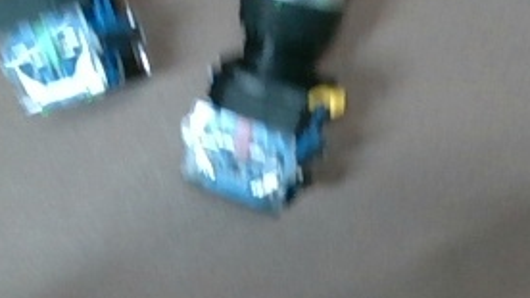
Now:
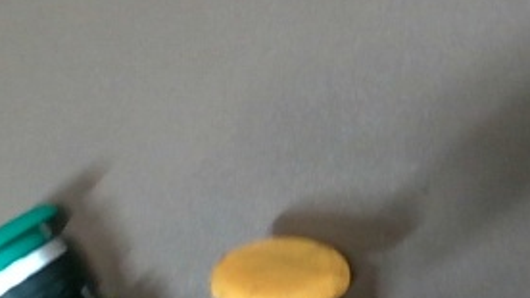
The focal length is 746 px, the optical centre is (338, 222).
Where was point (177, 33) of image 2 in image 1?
out of view
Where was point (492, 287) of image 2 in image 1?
[502, 13]
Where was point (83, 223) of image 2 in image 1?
out of view
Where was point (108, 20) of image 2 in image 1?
out of view
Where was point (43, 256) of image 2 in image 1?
out of view
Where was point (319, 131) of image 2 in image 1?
out of view
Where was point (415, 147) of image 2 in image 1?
out of view
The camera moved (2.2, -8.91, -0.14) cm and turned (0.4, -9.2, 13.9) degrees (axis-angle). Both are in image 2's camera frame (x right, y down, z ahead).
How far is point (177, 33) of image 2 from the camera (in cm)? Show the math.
Match in image 1: out of view, so can't triangulate
Depth ≈ 21.4 cm
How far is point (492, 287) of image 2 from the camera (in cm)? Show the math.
Match in image 1: (502, 13)
Lens distortion: small
With the camera's turn undone = (502, 13) rotated by (-0.4, 9.2, -13.9) degrees = (573, -40)
Shift in y = -40 − 287 = -327 px
Pixels from centre = -40 − 222 = -262 px
Depth = (focal length × move down − pixels from centre × move ahead) / shift = (746 × (-8.91) − (-262) × (-0.14)) / (-327) = (-6646.86 − 36.68) / (-327) = -6683.54 / (-327) = 20.4 cm
